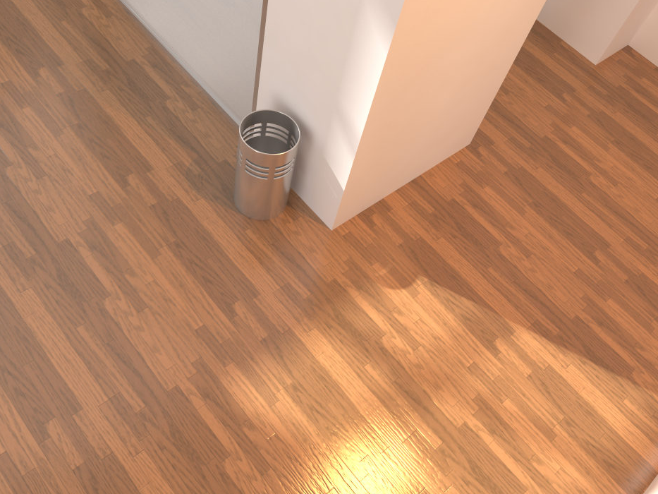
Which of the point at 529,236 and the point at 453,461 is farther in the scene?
the point at 529,236

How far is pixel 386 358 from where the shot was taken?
101 inches

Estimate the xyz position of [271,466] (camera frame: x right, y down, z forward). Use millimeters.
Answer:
(-206, 789, 2259)

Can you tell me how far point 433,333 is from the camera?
8.77ft

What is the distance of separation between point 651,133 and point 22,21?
3.54 m

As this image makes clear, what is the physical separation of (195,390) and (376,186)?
46.9 inches

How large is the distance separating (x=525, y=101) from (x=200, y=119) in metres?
1.86

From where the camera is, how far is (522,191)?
3220 mm

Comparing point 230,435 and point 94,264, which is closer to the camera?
point 230,435

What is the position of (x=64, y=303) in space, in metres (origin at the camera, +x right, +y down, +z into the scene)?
(-1.03, 0.22, 2.46)

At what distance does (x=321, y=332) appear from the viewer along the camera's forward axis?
8.47 ft

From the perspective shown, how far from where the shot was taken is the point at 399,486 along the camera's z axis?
90.5 inches

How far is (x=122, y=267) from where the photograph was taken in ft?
8.48

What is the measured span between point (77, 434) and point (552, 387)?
1.87 metres

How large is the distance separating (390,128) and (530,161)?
121 centimetres

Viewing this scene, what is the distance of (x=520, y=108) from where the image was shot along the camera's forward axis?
3573mm

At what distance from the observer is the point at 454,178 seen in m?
3.18

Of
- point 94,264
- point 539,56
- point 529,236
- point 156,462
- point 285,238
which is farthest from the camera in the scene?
point 539,56

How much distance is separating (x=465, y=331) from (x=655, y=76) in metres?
2.45

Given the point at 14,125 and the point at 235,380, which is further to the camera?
the point at 14,125

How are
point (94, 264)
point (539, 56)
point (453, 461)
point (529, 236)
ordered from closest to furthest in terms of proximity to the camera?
point (453, 461) → point (94, 264) → point (529, 236) → point (539, 56)

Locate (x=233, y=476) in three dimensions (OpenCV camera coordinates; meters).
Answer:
(-0.34, 0.81, 2.22)

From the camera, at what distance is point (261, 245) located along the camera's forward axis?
2759 mm
